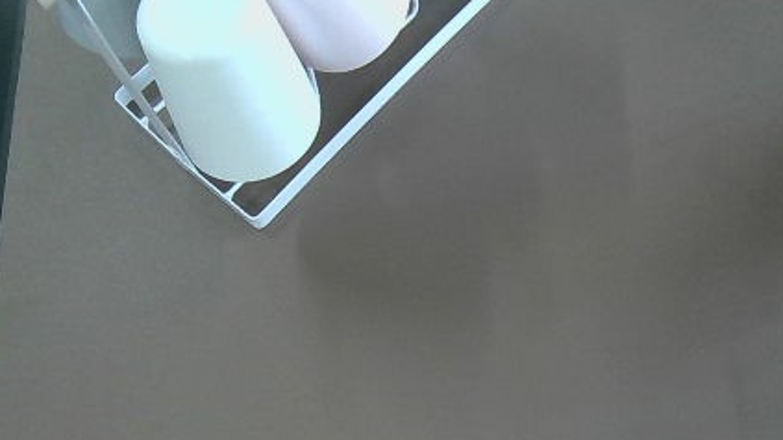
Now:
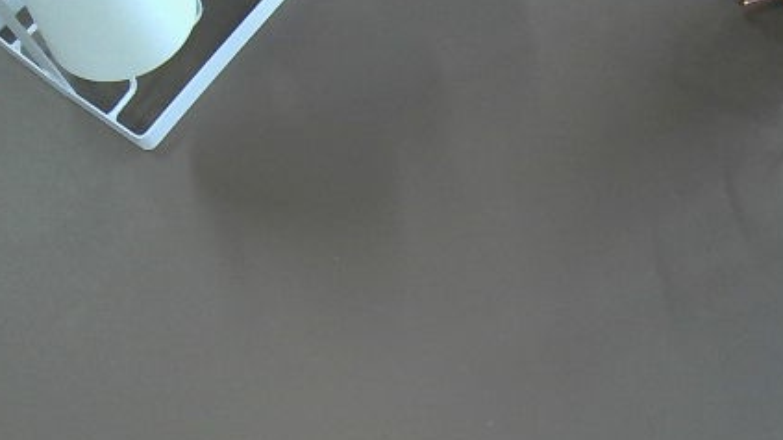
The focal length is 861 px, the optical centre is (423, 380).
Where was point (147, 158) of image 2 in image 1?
[256, 236]
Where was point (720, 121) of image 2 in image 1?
out of view
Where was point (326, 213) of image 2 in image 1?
[420, 303]
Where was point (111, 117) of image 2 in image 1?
[227, 196]
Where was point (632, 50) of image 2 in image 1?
[724, 168]
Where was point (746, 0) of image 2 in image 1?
out of view
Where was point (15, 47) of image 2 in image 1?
[143, 122]
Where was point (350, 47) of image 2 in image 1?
[454, 143]
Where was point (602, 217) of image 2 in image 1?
[682, 330]
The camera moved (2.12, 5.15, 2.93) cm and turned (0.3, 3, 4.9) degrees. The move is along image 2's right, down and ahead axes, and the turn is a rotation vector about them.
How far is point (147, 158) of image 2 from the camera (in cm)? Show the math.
In image 1: (256, 236)
Lens distortion: small
With the camera's turn undone = (256, 236) rotated by (-0.3, -3, -4.9) degrees = (197, 256)
Parallax in y = 256 - 158 = 98 px
Pixels from centre = 256 - 380 = -124 px
Depth = (focal length * move down - pixels from centre * move ahead) / parallax = (861 * 5.15 - (-124) * 2.93) / 98 = (4434.15 - (-363.32)) / 98 = 4797.47 / 98 = 49.0 cm
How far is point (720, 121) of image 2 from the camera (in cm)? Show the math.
In image 1: out of view, so can't triangulate
Depth ≈ 47.8 cm
